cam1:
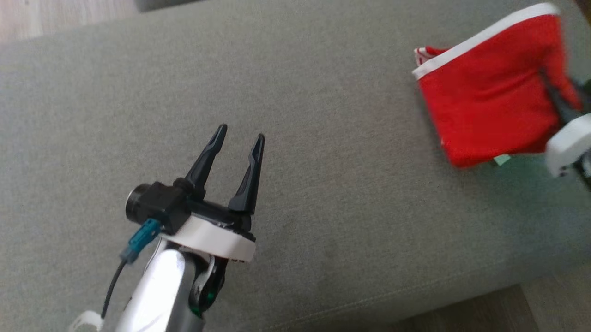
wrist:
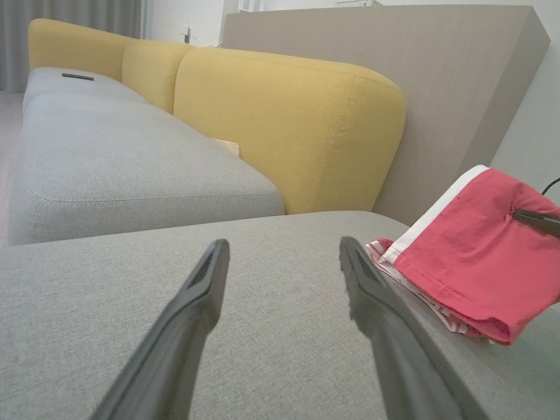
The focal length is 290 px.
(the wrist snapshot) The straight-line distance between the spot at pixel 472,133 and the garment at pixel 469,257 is 0.548m.
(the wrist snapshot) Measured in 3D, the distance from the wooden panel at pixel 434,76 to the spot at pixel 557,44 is 0.345m.
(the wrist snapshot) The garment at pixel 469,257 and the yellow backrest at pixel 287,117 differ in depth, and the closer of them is the garment.
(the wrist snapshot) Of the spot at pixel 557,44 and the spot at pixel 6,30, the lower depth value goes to the spot at pixel 557,44.
